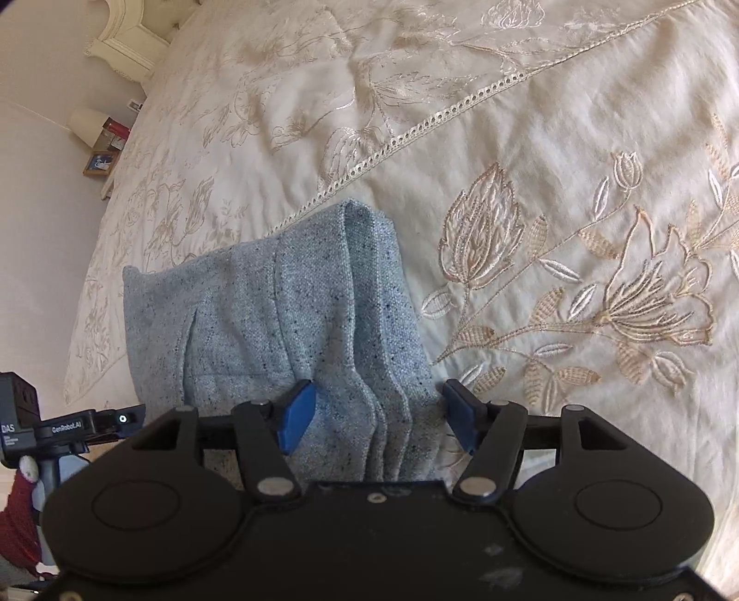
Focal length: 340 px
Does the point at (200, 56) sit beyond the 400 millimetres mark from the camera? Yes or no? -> Yes
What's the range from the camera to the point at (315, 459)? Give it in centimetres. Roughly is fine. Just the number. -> 13
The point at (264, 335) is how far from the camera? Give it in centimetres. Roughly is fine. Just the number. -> 15
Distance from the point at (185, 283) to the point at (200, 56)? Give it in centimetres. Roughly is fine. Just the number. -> 92
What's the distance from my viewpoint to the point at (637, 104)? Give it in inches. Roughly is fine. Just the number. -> 4
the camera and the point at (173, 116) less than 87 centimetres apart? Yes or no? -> Yes
